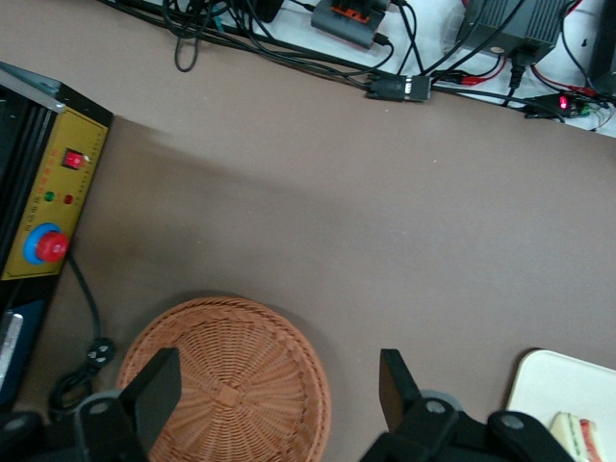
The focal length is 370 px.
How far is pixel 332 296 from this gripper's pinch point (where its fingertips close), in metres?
0.383

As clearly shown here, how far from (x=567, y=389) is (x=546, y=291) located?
0.139m

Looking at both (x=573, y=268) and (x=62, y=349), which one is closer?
(x=573, y=268)

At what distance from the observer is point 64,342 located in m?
0.562

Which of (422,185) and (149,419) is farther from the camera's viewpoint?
(422,185)

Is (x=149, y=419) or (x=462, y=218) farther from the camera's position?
(x=462, y=218)

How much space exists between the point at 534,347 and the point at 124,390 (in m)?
0.566

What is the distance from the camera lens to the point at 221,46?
1.841 feet

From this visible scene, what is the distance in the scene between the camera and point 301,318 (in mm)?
544

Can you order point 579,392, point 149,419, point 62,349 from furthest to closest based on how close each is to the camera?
point 62,349
point 579,392
point 149,419

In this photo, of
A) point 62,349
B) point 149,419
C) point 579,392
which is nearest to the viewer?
point 149,419

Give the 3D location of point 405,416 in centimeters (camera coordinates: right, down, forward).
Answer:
(2.7, 5.1, 10.5)

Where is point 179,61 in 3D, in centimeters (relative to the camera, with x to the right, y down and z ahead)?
(-19.9, -26.6, 56.4)

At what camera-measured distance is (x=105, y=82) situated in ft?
1.867

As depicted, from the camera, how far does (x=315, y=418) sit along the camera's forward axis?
0.494 meters

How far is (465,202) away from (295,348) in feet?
1.036

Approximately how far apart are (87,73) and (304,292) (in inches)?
18.61

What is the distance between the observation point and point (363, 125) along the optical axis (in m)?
0.546

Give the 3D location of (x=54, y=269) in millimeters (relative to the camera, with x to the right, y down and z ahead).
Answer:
(-370, 47, 536)

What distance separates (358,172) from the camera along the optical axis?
54.4 centimetres

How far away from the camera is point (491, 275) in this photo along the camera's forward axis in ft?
1.741

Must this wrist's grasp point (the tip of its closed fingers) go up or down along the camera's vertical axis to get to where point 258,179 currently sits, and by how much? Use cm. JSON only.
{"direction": "up", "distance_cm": 13.6}

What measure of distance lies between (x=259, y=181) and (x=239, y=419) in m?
0.344

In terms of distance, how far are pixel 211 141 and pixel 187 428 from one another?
42.2 cm

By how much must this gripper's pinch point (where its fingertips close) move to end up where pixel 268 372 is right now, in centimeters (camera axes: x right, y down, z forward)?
(-4.8, 14.0, 36.5)

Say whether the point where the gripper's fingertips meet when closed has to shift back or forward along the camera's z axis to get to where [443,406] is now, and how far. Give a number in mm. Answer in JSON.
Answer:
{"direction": "back", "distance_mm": 58}

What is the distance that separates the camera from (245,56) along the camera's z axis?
0.559 metres
